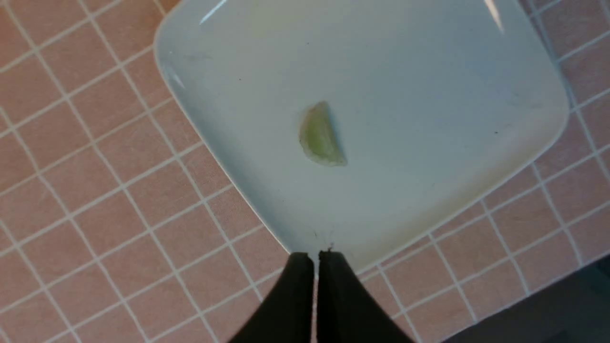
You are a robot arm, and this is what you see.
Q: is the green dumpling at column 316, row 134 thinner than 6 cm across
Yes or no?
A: Yes
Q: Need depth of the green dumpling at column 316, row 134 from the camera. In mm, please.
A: 320
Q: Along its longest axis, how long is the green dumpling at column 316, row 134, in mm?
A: 45
